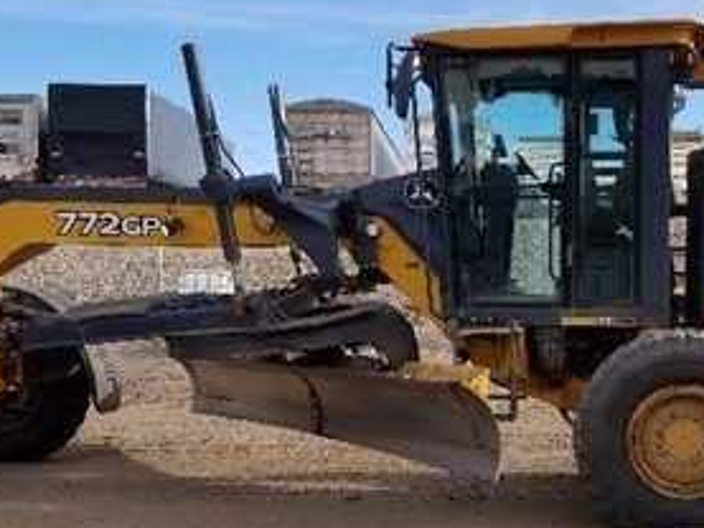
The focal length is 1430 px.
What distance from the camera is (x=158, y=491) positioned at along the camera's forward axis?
855 centimetres

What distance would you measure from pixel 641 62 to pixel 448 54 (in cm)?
105

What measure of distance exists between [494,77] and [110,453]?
399cm

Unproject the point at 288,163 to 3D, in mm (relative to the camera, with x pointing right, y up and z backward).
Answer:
(-361, 580, -8447)

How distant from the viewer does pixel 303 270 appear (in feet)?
28.2

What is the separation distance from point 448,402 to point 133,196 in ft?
7.42

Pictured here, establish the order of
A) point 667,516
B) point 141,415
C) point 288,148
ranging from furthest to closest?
1. point 141,415
2. point 288,148
3. point 667,516

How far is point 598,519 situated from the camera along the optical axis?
763cm

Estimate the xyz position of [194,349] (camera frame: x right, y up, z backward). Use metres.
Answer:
(-0.91, -0.50, -8.52)

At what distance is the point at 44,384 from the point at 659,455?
171 inches

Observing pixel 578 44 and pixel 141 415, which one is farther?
pixel 141 415

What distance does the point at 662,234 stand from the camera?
7688mm

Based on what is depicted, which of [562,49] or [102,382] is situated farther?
[102,382]

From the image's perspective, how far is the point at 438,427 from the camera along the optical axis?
7.96 meters

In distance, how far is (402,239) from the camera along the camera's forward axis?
8209mm

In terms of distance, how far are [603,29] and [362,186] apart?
1.72 m

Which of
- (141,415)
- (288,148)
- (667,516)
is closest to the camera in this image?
(667,516)

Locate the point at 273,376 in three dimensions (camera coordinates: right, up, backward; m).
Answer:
(-0.46, -0.67, -8.60)

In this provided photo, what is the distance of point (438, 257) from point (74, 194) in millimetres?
2242

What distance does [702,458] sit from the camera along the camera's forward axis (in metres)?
7.13

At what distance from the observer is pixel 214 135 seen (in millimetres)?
8524

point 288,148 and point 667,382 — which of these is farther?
point 288,148

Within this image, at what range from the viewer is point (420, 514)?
7.77 meters
